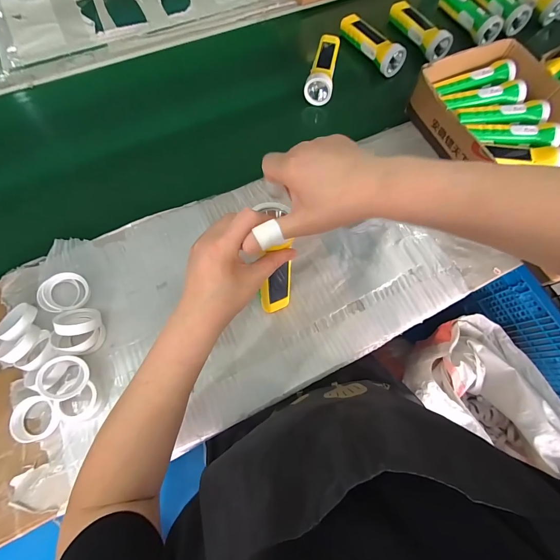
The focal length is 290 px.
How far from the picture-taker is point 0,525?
13.48 inches

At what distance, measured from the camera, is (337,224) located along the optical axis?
248 mm

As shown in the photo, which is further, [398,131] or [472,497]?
[398,131]

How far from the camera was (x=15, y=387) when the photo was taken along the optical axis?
0.39 m

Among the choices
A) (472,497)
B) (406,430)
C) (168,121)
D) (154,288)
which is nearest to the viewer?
(472,497)

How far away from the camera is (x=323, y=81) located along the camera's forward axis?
561 mm

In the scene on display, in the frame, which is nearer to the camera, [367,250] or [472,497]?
[472,497]

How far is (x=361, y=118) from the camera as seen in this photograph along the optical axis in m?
0.66

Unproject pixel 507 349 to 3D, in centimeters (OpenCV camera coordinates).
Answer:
(59.3, 18.2, 74.5)

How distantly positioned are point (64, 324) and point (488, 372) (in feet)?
2.98

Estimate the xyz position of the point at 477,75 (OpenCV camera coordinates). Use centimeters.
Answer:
(36.9, -38.1, 53.7)

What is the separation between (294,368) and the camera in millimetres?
408

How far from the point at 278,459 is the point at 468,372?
2.110ft

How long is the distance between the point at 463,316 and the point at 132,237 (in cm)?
81.0

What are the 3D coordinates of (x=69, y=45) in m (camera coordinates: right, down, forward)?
(-0.442, -0.493, 0.623)

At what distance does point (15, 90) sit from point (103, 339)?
54.6 cm

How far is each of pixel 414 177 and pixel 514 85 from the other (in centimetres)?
52.8

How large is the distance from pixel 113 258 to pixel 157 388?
0.899 feet

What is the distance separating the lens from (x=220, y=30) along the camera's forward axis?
25.33 inches

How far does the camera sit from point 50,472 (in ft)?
1.19

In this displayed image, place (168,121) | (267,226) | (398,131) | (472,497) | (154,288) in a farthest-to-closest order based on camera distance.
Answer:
(168,121)
(398,131)
(154,288)
(267,226)
(472,497)

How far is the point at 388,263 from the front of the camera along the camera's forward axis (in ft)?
1.53

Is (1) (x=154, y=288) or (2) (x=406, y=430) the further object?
(1) (x=154, y=288)
